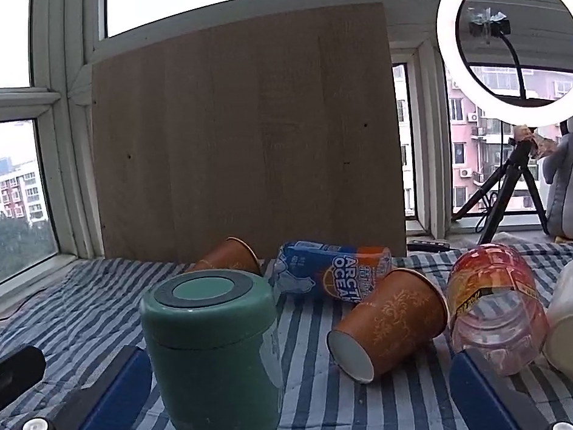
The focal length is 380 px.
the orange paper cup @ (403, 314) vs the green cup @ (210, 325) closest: green cup
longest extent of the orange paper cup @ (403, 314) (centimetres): 10.2
